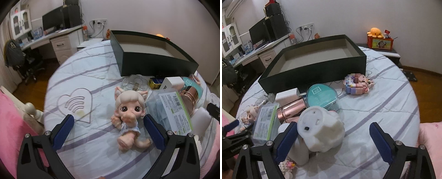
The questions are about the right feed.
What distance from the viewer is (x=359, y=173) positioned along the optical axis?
0.089 m

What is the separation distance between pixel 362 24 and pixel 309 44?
111.5cm

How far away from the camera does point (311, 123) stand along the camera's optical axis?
10.0 cm

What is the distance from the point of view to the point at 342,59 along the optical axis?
0.196 meters

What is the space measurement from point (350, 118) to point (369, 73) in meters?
0.136

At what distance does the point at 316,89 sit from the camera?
0.600 feet

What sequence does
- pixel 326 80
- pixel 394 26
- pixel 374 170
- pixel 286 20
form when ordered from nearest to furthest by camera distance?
1. pixel 374 170
2. pixel 326 80
3. pixel 394 26
4. pixel 286 20

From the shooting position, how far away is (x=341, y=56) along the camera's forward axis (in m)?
0.325

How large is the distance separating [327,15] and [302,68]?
1.292 meters

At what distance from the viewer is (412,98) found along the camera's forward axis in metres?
0.161

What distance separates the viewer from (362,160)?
0.103 metres

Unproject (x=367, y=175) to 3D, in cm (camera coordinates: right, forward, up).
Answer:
(4.8, 8.5, -11.3)

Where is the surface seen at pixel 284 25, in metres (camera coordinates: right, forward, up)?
(-0.693, 1.087, 0.961)

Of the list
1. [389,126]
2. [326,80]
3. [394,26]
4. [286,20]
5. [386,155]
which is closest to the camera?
[386,155]

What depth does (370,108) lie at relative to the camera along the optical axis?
16.4 centimetres

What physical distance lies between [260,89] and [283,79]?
0.152m

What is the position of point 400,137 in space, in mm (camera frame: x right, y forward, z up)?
(109, 112, -74)

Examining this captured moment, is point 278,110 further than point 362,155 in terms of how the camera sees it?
Yes

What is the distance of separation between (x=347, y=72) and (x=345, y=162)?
180mm

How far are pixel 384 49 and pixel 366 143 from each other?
1.286 meters

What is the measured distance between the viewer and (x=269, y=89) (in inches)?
8.94

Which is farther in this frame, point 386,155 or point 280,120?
point 280,120
